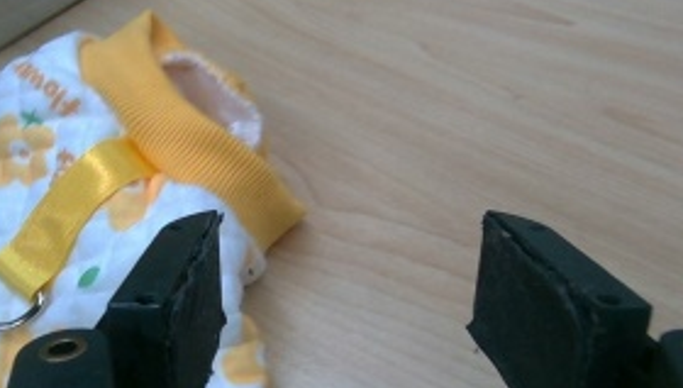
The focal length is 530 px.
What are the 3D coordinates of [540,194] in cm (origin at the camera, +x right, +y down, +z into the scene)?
(7.5, 0.0, 20.6)

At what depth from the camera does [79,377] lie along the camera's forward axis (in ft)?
0.194

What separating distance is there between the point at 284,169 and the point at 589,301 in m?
0.165

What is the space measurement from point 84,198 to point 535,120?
17.9cm

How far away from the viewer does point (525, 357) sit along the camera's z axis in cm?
8.4

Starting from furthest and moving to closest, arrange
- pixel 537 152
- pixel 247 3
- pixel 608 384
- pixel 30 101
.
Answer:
pixel 247 3
pixel 537 152
pixel 30 101
pixel 608 384

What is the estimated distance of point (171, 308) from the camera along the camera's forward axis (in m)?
0.071

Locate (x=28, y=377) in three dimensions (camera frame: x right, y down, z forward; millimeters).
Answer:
(-37, 22, 59)

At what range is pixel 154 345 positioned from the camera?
0.069 m

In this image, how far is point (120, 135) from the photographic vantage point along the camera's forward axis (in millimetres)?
160

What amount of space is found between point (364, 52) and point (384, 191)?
0.091m

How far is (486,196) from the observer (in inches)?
8.14

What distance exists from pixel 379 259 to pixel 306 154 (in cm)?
6.2

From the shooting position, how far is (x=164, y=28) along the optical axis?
19.9cm

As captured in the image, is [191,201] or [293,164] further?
[293,164]

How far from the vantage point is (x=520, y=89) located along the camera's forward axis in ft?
0.798

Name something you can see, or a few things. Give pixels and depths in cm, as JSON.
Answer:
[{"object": "yellow collar", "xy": [191, 132], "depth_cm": 16.0}]

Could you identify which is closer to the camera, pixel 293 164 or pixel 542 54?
pixel 293 164
